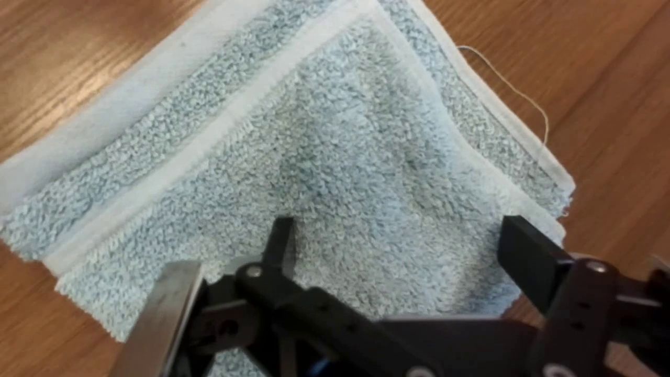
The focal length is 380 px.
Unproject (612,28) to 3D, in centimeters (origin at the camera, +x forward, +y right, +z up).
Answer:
(18.3, 13.1, 7.7)

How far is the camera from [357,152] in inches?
6.08

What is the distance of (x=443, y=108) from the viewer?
0.163 metres

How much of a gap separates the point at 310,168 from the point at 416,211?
49 millimetres

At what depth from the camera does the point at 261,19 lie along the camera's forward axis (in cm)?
14.8

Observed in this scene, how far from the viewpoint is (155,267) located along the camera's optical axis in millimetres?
147

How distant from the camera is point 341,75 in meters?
0.151

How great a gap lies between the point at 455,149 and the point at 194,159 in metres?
0.106

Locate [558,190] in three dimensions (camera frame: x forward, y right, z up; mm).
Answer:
(178, 103, 0)

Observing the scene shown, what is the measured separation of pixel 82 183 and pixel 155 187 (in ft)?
0.082

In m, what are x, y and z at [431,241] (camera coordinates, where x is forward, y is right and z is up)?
(0.164, 0.040, -0.022)

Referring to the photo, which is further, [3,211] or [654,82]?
[654,82]

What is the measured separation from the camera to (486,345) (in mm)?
83

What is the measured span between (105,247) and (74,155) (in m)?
0.036

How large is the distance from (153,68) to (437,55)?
11.4cm

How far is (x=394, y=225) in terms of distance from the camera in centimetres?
16.1

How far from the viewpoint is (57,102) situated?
0.464 feet

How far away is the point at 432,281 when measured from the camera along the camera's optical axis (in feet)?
0.539
